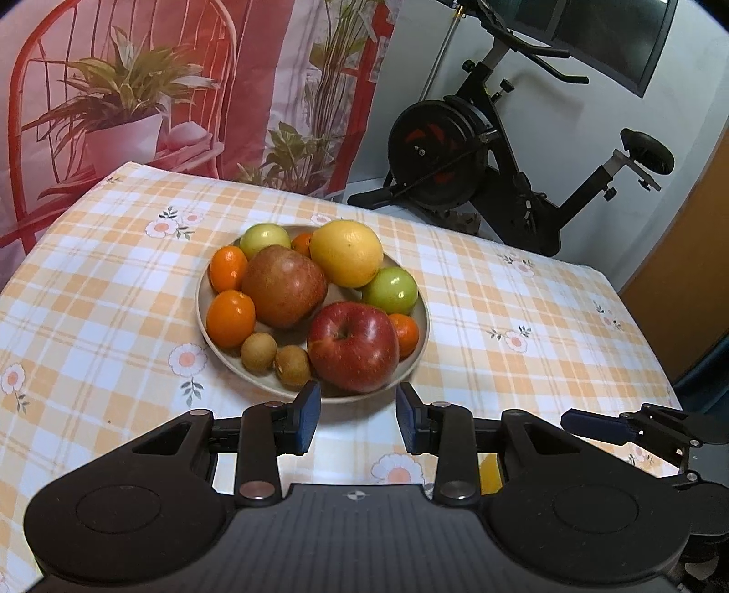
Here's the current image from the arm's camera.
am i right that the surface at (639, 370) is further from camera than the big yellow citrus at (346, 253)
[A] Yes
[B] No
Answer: A
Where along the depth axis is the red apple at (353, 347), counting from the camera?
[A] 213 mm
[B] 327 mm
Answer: A
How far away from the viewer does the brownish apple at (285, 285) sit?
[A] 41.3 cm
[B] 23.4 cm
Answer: B
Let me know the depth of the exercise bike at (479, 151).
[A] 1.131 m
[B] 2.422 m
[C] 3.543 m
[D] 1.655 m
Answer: A
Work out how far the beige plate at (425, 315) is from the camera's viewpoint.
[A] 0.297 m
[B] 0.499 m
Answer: A
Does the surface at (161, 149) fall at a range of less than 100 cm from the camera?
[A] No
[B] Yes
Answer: B
